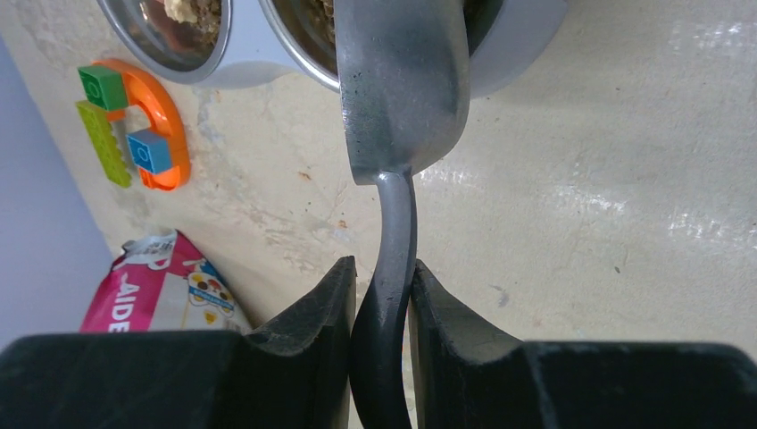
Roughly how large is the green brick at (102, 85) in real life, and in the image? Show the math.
Actual size ≈ 4.0 cm
Edges: (97, 65), (109, 111)
Size in pixels = sqrt((109 - 97)^2 + (111 - 65)^2) = 48 px
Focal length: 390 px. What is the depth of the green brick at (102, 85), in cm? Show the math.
Depth = focal length * actual size / size in pixels = 390 * 4.0 / 48 = 32.5 cm
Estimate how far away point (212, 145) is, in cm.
36.2
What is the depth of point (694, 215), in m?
0.194
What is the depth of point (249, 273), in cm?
44.2
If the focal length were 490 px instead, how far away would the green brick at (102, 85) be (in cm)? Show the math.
Depth = focal length * actual size / size in pixels = 490 * 4.0 / 48 = 40.8 cm
